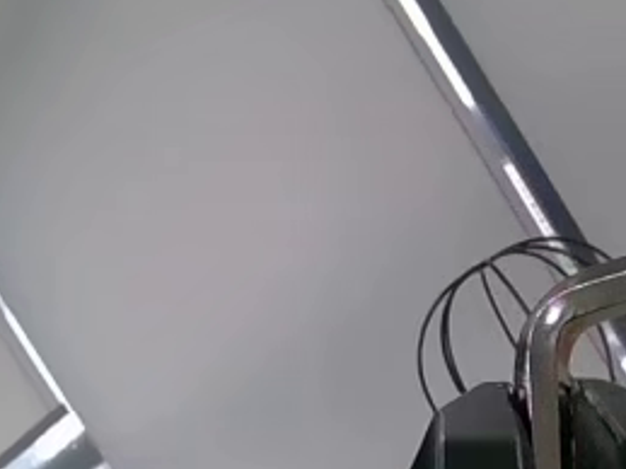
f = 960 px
### How far into the scene is the spot at pixel <574, 284>, counting from the camera? I need it in cm.
around 8.8 centimetres

### What's the depth to the L-shaped metal loose hex key at <624, 284>? I need it in cm.
around 8.6 centimetres

### The spot at pixel <474, 39> is how far from the L-shaped metal loose hex key at <624, 284>? I need it in cm.
around 92.3 centimetres

### The spot at pixel <552, 465> — depth? I need it in cm.
around 7.9 centimetres

### Along the viewing direction, how far away is the spot at pixel <474, 39>? I need it in cm.
around 97.7 centimetres

### How far into the scene is the spot at pixel <615, 443>, counting from the camera? I need it in cm.
around 7.2 centimetres

